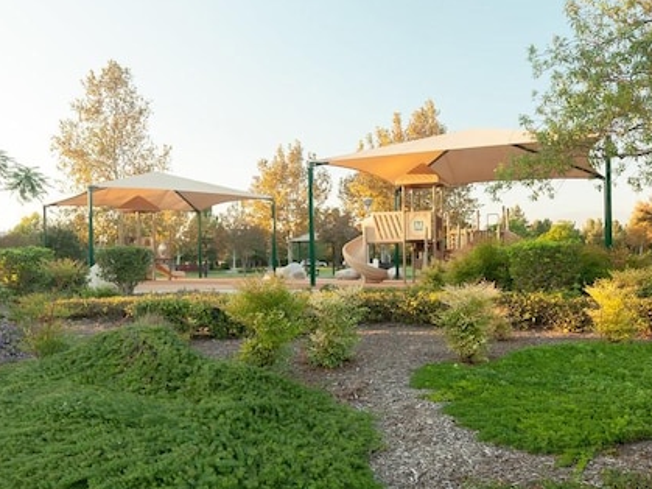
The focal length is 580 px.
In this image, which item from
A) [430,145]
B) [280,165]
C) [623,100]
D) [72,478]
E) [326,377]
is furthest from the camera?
[280,165]

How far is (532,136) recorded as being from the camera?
824 cm

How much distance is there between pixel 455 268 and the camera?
308 inches

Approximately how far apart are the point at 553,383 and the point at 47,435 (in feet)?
10.0

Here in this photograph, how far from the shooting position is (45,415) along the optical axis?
10.4 ft

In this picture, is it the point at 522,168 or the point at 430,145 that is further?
the point at 430,145

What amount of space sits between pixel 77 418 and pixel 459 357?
294 centimetres

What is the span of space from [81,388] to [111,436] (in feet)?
3.69

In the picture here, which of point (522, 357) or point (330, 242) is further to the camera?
point (330, 242)

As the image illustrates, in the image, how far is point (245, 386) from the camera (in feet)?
12.2

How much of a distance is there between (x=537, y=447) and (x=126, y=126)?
21376mm

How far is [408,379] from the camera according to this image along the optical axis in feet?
14.1

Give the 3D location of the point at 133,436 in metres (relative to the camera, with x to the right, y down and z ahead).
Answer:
(-0.91, 0.91, 2.77)

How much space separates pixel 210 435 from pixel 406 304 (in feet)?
12.9

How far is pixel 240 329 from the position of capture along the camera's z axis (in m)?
6.09

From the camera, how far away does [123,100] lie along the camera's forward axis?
21899mm

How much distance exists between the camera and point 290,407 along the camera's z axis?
342 centimetres

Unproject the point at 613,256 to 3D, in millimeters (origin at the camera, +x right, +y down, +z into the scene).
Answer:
(3963, 162, 7927)

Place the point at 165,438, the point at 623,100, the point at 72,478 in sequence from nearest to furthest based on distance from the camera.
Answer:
the point at 72,478 < the point at 165,438 < the point at 623,100

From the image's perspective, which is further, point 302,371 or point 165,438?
point 302,371

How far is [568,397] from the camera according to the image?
3.51m

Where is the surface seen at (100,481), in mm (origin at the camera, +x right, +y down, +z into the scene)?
(-913, 962, 2368)

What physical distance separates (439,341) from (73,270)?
7.19 metres
